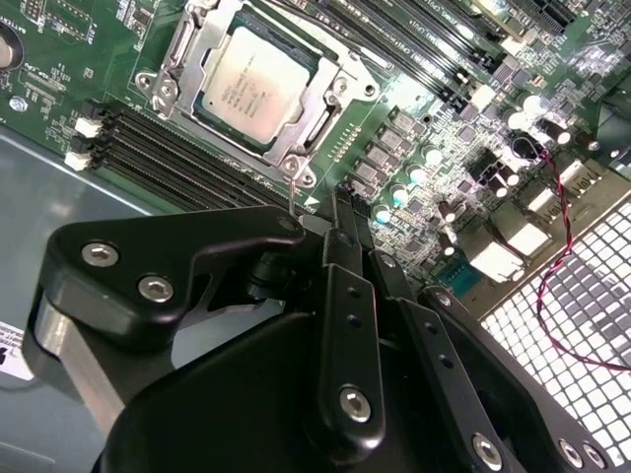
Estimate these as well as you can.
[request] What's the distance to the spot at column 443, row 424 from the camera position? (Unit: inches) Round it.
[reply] 3in
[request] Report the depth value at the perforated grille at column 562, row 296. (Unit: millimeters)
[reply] 176mm
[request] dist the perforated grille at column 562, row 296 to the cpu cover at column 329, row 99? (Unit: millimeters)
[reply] 141mm
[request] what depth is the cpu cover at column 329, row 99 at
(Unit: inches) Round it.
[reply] 7in
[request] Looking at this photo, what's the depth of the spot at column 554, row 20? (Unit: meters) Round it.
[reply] 0.16m
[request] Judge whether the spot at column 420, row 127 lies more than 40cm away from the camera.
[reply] No
